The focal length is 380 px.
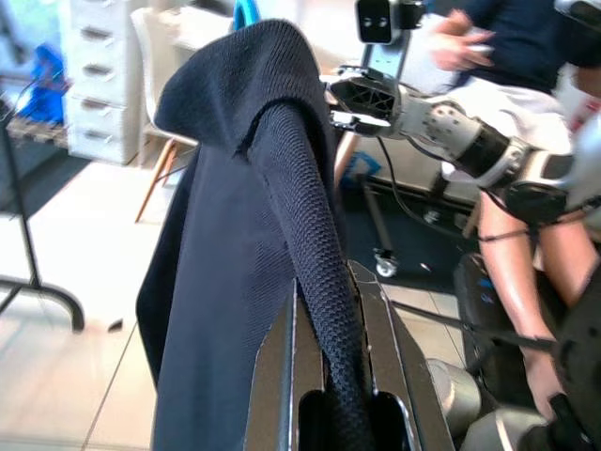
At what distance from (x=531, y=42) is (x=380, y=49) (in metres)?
0.849

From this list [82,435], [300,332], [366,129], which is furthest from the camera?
[82,435]

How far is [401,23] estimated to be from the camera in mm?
373

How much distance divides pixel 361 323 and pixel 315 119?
0.184ft

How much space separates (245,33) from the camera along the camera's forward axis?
120 mm

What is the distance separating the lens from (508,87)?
40.77 inches

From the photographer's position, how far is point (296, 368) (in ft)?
0.220

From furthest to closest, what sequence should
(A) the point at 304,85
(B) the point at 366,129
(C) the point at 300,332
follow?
(B) the point at 366,129 > (A) the point at 304,85 > (C) the point at 300,332

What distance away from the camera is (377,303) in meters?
0.080

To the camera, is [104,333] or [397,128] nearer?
[397,128]

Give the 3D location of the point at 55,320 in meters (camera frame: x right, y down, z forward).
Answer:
(-0.681, 0.262, 1.047)

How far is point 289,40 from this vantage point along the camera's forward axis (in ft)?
0.367

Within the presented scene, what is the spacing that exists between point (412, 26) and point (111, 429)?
3.237 ft

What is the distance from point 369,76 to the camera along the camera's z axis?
35.8cm

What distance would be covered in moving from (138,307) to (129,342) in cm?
88.9

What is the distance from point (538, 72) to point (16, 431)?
1.515 m

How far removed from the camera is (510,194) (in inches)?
15.61

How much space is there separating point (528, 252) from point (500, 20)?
2.039 ft

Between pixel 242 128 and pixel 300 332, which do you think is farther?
pixel 242 128

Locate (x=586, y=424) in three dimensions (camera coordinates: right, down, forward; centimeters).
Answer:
(19.8, 14.0, 27.0)

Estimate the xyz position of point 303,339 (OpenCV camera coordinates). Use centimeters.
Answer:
(0.0, 2.1, 7.2)

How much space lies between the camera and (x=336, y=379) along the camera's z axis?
0.068 m

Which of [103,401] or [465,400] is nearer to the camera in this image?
[465,400]
